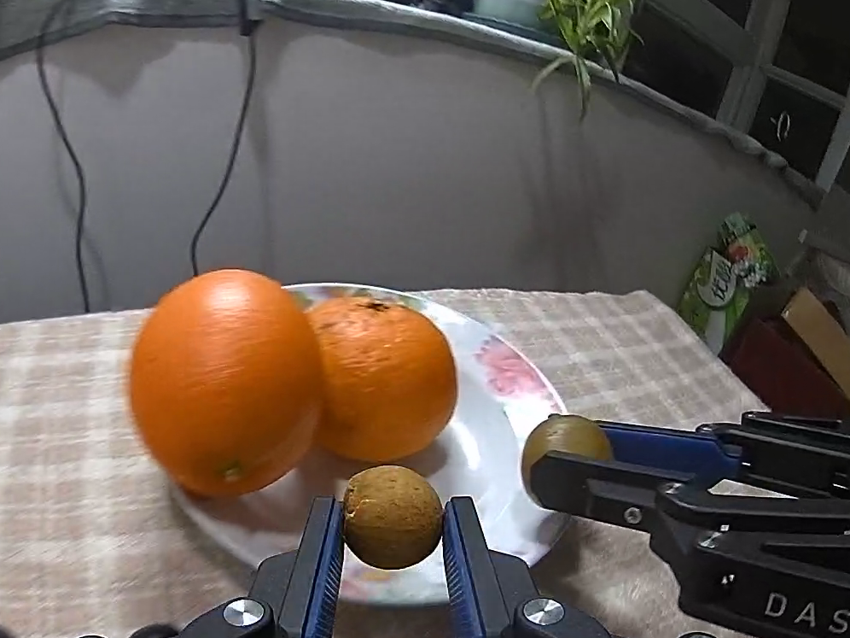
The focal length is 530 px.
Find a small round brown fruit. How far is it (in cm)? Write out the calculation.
Location: (392, 516)
Edge pixels: (392, 465), (392, 570)
Size in pixels = 570 − 465 = 105 px
Actual size ≈ 2.5 cm
Depth = focal length × actual size / size in pixels = 530 × 2.5 / 105 = 12.6 cm
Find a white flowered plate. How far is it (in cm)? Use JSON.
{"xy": [511, 383], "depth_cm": 25.2}
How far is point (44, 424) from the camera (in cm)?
19.9
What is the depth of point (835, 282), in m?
0.843
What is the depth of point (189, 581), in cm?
16.6
